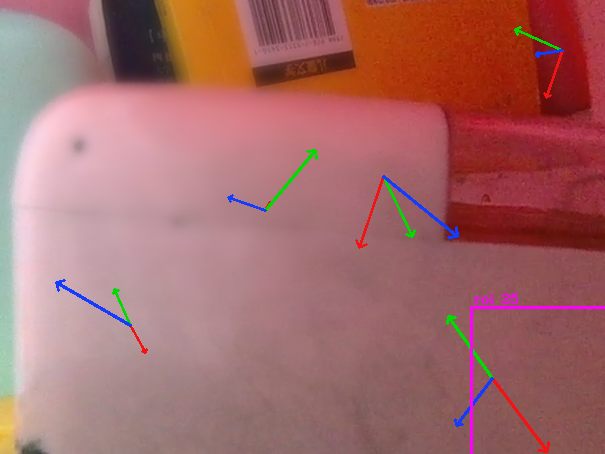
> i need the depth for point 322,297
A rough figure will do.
5cm.
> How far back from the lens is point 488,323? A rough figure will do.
5cm.
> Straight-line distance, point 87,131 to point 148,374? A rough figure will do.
3cm.
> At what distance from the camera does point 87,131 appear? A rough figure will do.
5cm.
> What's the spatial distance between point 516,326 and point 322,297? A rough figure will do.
2cm.
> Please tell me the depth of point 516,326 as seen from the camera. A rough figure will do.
5cm.
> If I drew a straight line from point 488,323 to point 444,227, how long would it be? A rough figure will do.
1cm.
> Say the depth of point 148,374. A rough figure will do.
6cm.
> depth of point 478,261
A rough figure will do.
5cm.
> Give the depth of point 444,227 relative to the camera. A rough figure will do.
5cm.
